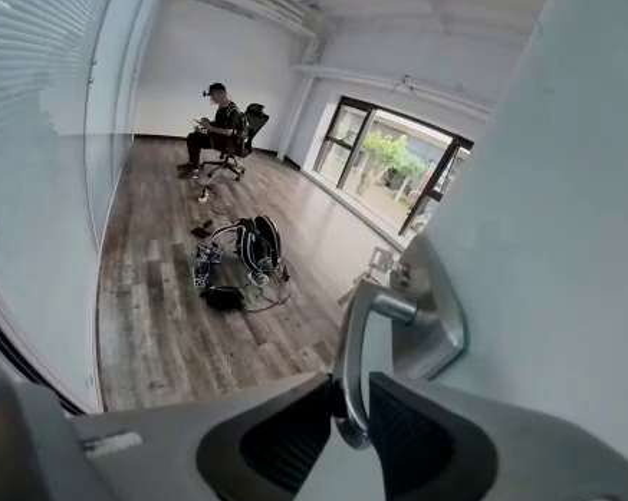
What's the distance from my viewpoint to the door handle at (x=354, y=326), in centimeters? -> Approx. 11.6 centimeters
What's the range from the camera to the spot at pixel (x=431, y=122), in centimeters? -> Approx. 244.0 centimeters
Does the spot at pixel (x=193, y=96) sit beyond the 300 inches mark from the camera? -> No
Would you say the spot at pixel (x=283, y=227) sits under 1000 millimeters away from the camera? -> No
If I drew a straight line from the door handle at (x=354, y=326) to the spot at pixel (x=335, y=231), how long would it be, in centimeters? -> Approx. 261.2 centimeters
